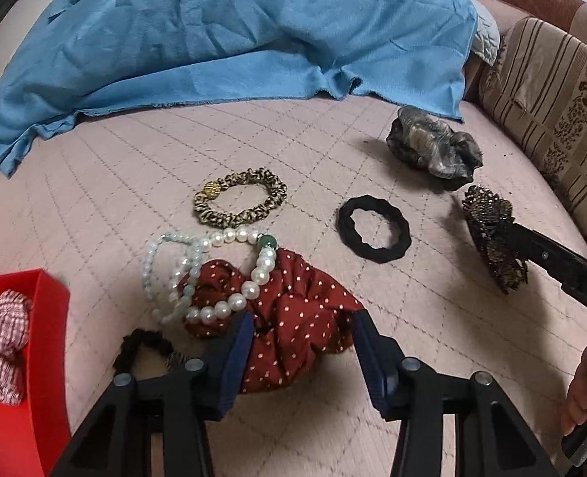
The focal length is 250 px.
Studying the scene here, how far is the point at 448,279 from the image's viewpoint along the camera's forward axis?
16.3cm

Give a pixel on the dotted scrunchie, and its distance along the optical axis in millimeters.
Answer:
[289,320], 112 millimeters

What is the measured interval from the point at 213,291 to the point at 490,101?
2.144 feet

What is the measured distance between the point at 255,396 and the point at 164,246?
11.1 centimetres

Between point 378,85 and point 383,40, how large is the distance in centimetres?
9.5

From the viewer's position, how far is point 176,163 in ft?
0.659

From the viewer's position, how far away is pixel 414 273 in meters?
0.163

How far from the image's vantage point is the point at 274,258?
13.7 centimetres

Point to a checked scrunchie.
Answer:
(1, 345)

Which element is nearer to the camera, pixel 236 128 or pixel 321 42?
pixel 236 128

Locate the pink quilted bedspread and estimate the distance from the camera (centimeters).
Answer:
[100,188], 17.9 centimeters

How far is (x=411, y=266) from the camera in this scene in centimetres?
16.6

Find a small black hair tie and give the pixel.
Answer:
(141, 345)

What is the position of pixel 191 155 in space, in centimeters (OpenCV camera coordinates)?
(-9.2, -7.6, 20.8)

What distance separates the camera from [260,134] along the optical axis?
9.11 inches

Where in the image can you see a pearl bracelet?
(207, 275)

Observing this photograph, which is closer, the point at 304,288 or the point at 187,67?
the point at 304,288

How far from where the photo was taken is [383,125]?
0.273m

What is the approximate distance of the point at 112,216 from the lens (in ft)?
0.540

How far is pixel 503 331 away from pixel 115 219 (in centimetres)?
32.0

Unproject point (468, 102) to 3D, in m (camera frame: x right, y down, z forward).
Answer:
(0.416, -0.336, 0.436)

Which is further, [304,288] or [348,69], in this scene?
[348,69]
